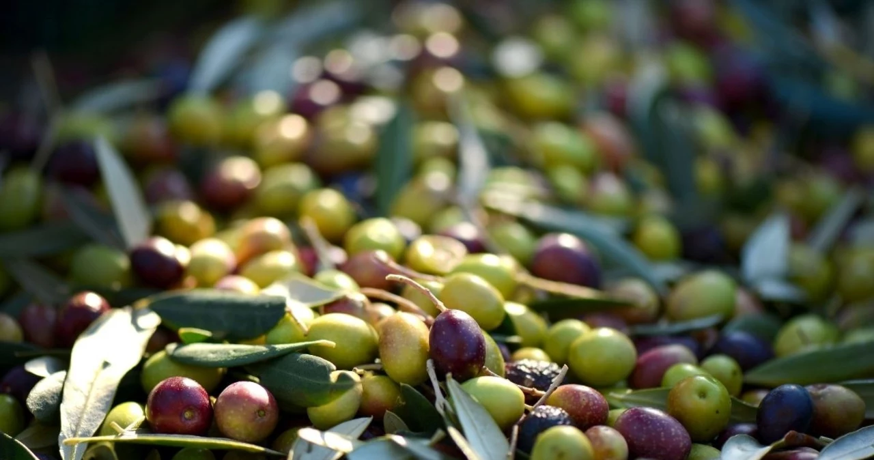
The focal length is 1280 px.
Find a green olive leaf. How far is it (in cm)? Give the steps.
Position in the image: (233, 353)
Endpoints: (171, 356), (333, 344)
Apparent size = sqrt((333 - 171)**2 + (356 - 344)**2) = 162 px
Real size ~ 4.6 cm
Depth = focal length * real size / apparent size = 1280 * 4.6 / 162 = 36.3 cm
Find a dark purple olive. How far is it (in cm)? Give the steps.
Position in the image: (457, 345)
Endpoints: (446, 310), (467, 379)
Apparent size = sqrt((467 - 446)**2 + (379 - 310)**2) = 72 px
Real size ~ 1.9 cm
Depth = focal length * real size / apparent size = 1280 * 1.9 / 72 = 33.8 cm
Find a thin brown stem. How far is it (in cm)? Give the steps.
Position in the image: (420, 290)
Endpoints: (389, 275), (446, 308)
Apparent size = sqrt((446 - 389)**2 + (308 - 275)**2) = 66 px
Real size ~ 1.8 cm
Depth = focal length * real size / apparent size = 1280 * 1.8 / 66 = 34.9 cm
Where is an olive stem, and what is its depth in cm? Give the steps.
Position in the image: (399, 301)
Endpoints: (362, 287), (433, 318)
Apparent size = sqrt((433 - 362)**2 + (318 - 287)**2) = 77 px
Real size ~ 2.2 cm
Depth = focal length * real size / apparent size = 1280 * 2.2 / 77 = 36.6 cm
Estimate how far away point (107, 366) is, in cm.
36.7
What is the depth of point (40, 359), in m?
0.380
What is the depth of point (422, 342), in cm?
35.4
